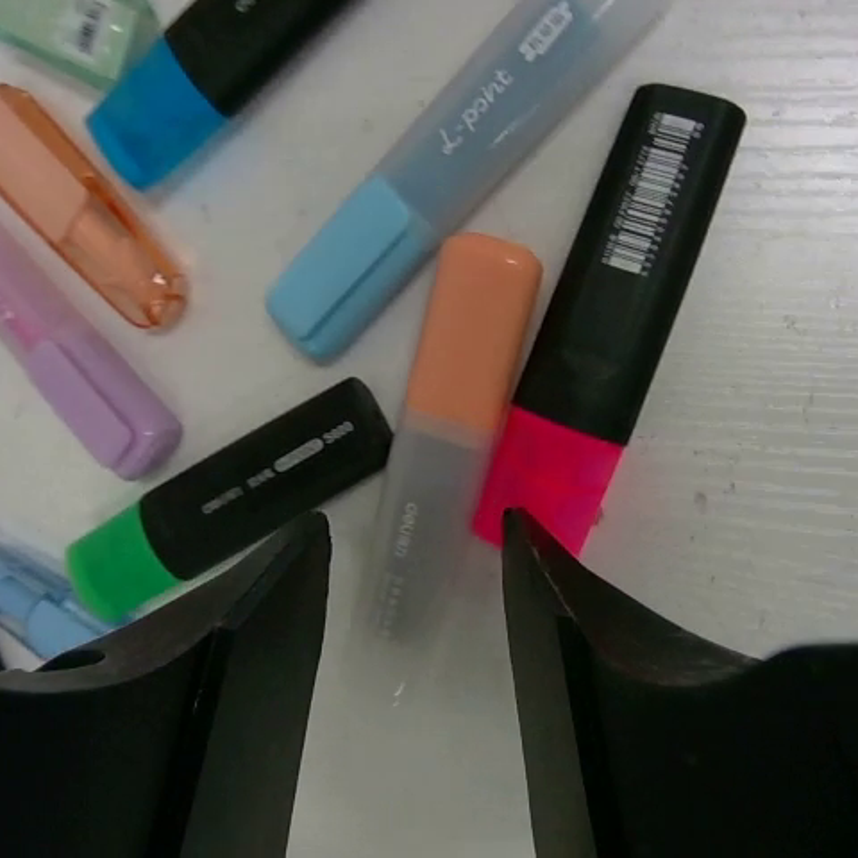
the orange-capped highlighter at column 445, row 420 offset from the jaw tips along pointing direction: 1 inch
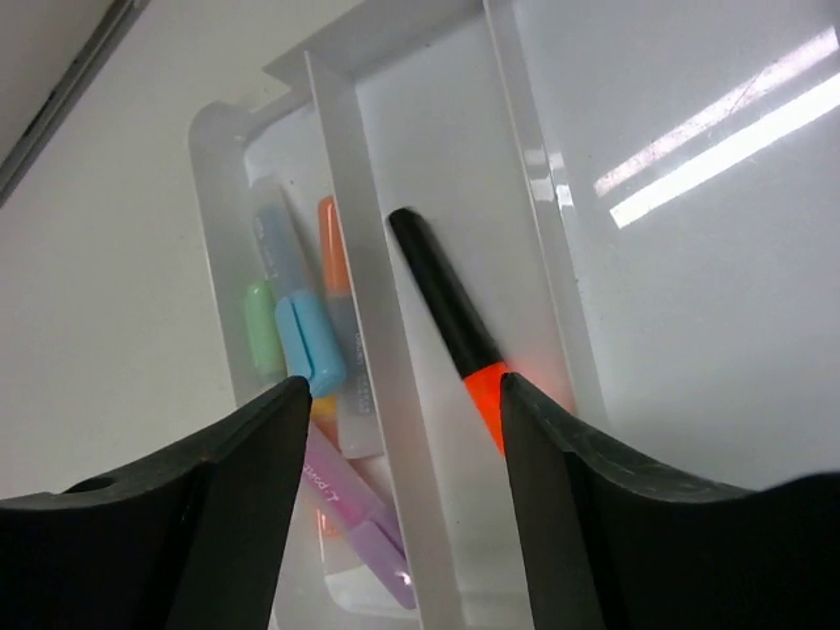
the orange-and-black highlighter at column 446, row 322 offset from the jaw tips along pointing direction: 2 inches
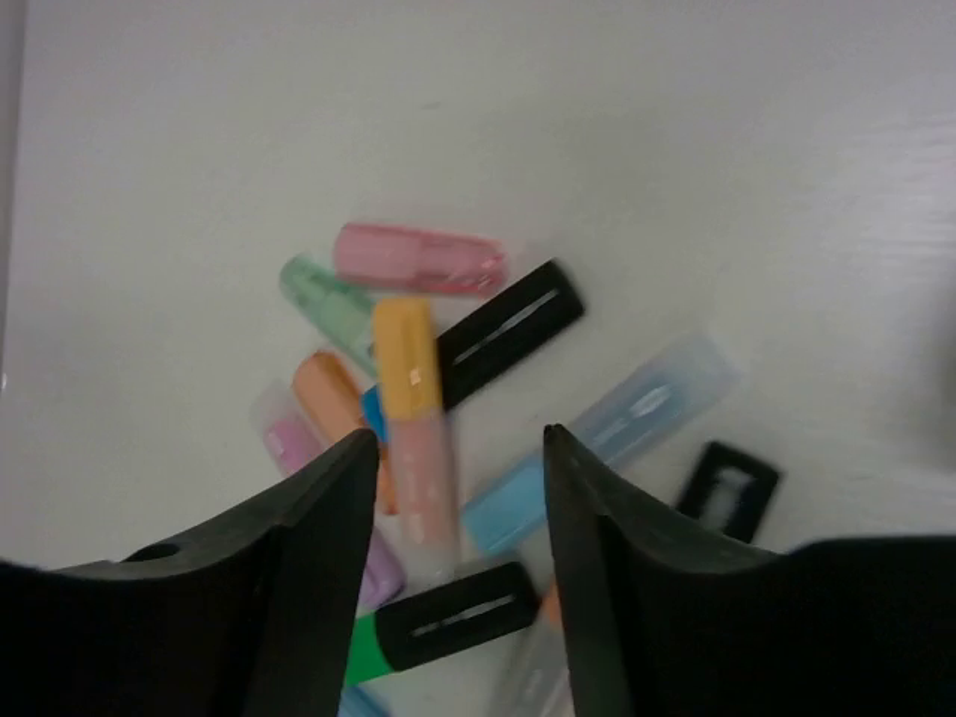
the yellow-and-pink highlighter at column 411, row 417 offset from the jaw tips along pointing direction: 2 inches
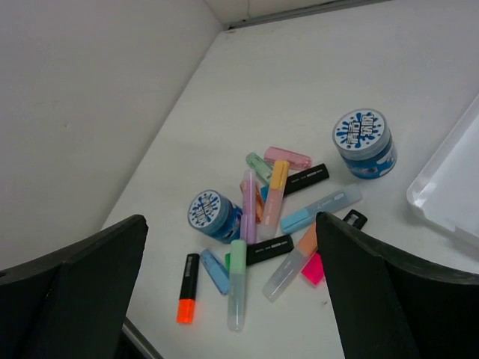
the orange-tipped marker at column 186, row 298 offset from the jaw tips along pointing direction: 3 inches
